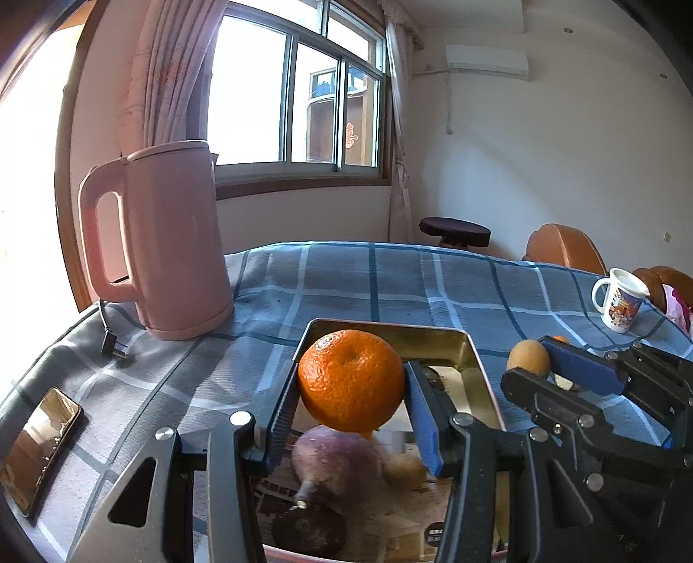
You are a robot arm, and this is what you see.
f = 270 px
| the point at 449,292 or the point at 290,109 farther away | point at 290,109 |
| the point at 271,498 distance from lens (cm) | 12 |
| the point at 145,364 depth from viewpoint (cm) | 22 |
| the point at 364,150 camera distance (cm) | 207 |
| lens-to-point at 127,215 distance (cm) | 21 |
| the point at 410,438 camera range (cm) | 18 |
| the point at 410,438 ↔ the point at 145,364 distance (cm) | 28 |
